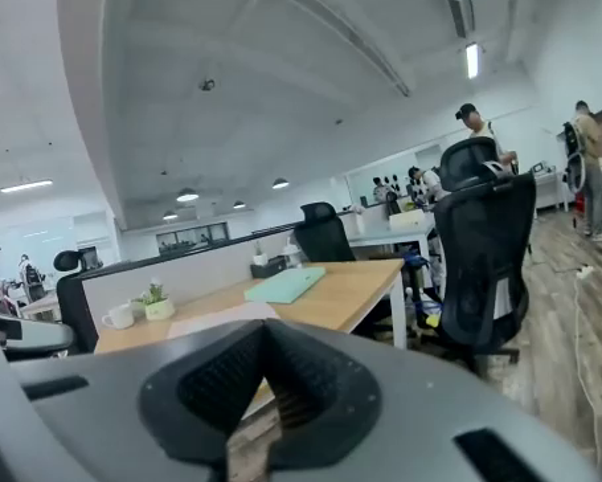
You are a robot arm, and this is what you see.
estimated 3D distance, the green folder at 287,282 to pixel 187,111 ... 3.7 metres
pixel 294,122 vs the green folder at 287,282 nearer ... the green folder at 287,282
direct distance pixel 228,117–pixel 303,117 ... 1.8 metres
